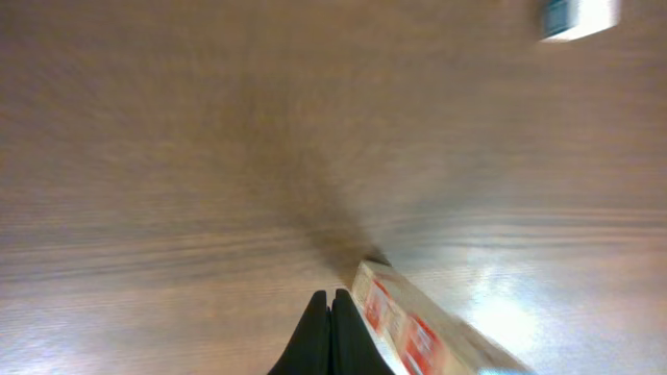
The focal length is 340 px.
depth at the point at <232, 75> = 228 millimeters
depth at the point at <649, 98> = 315 millimeters
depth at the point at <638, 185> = 325 millimeters
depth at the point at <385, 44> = 250 millimeters
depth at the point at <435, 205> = 275 millimeters
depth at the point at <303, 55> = 237 millimeters
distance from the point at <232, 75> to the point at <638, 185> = 384 millimeters
